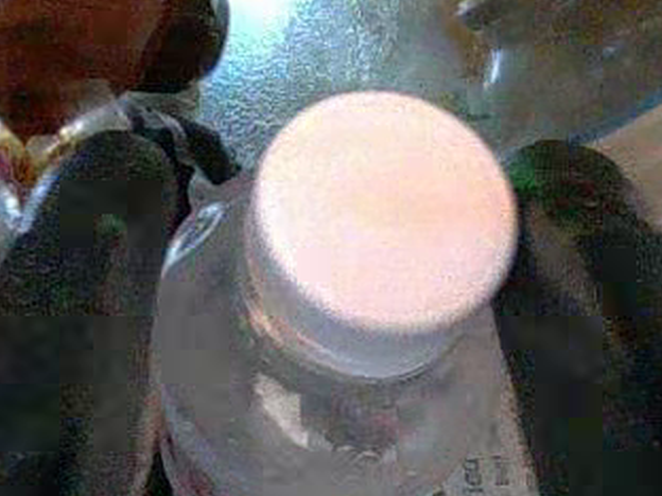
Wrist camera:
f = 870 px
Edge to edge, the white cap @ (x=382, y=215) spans 1 in.
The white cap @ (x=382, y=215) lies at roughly 3 in from the camera.
